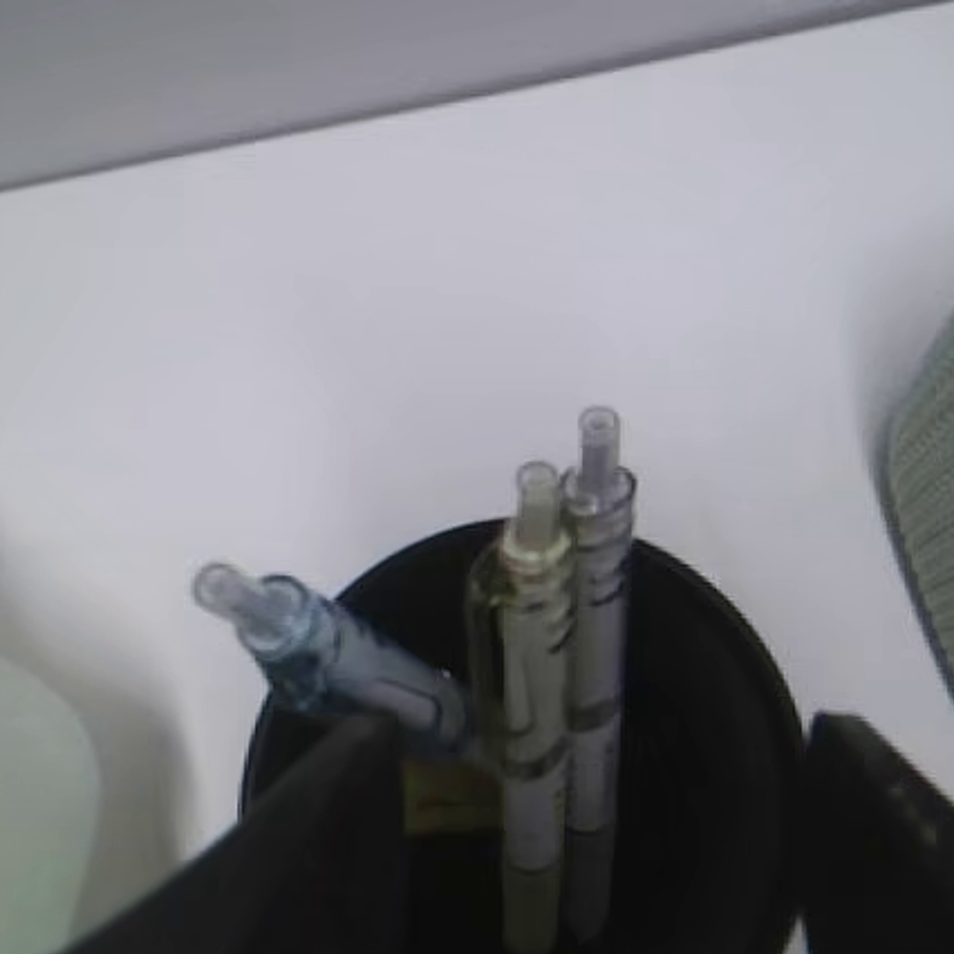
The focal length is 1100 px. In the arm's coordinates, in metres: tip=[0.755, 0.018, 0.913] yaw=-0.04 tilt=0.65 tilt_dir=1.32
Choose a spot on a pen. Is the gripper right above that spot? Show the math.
Pen: pixel (321, 659)
Where the gripper would land: (531, 811)
Offset right in the picture: about -0.033 m
Offset up in the picture: about 0.019 m
Picture right, in the arm's axes = (cos(yaw), sin(yaw)) = (cos(-0.04), sin(-0.04)) = (0.999, -0.040)
Picture up, in the arm's axes = (-sin(yaw), cos(yaw)) = (0.040, 0.999)
Move = offset right * picture right + offset up * picture up = -0.033 * (0.999, -0.040) + 0.019 * (0.040, 0.999) = (-0.032, 0.020) m
Goal = tip + move = (0.755, 0.018) + (-0.032, 0.020) = (0.723, 0.038) m
Length of the move = sqrt((-0.032)^2 + 0.020^2) = 0.038 m
Lined up (within 0.02 m)? 0.038 >= 0.02, so no
